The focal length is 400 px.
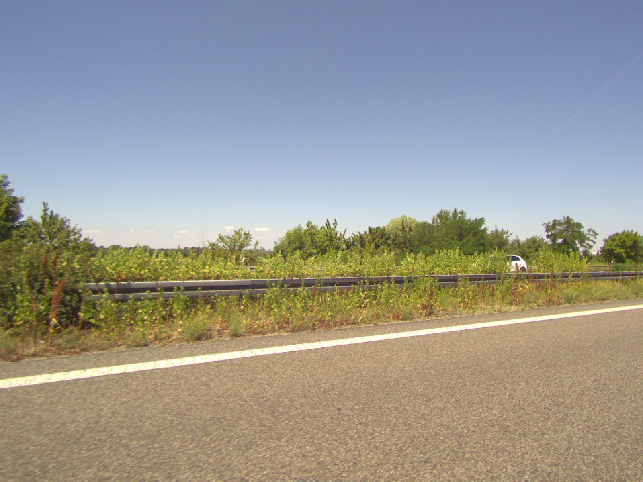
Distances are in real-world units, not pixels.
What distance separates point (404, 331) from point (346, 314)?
1.39 m

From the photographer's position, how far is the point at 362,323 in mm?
7636

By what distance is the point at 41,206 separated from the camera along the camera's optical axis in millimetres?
26361

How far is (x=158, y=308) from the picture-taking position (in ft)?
22.2

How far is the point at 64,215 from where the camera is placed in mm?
28449

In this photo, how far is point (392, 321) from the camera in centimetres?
781

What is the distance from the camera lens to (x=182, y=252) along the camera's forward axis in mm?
7807

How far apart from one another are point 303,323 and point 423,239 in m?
37.8

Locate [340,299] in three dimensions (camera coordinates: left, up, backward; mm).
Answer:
(-407, -1189, -8310)

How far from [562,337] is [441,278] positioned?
4.27 metres

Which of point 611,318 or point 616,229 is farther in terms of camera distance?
point 616,229

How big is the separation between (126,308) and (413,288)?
20.7ft

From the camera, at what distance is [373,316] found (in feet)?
26.7

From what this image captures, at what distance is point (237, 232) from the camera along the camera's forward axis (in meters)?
36.2

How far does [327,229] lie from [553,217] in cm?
4218

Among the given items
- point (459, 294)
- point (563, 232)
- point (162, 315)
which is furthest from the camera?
point (563, 232)

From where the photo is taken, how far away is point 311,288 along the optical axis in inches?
326

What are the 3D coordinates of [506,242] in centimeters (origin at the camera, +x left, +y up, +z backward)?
(-2623, -23, -5661)

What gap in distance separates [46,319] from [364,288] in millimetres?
6485

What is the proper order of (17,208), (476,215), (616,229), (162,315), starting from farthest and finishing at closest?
(616,229), (476,215), (17,208), (162,315)

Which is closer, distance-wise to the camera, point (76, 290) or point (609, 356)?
point (609, 356)

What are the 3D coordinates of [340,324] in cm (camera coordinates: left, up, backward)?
(-35, -152, -749)

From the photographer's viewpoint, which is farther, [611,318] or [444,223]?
[444,223]
